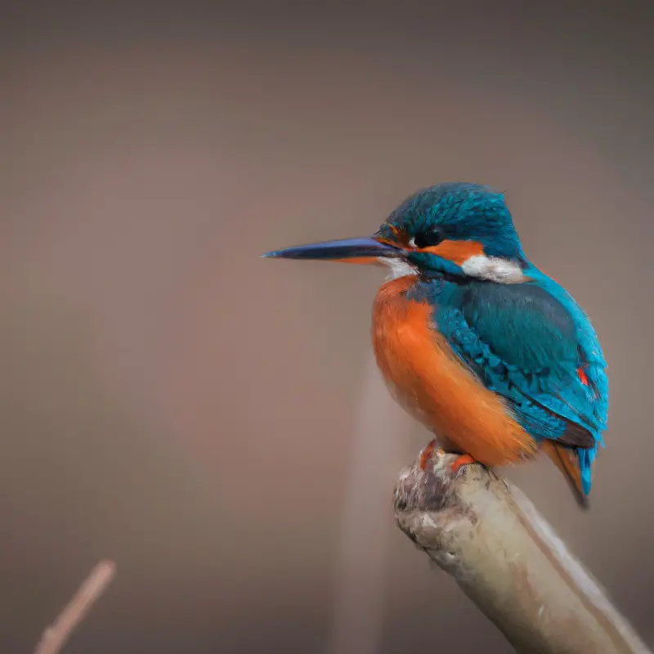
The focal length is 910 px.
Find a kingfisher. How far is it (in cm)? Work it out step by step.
Location: (479, 334)
Edges: (391, 214), (589, 491)
Size in pixels = √((589 − 391)² + (491 − 214)²) = 340 px
True size ≈ 10.0 cm
Distance from the camera = focal length × true size / size in pixels = 910 × 10.0 / 340 = 26.8 cm
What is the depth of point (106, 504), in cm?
29.3
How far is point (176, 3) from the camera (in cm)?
30.2
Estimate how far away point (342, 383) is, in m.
0.295
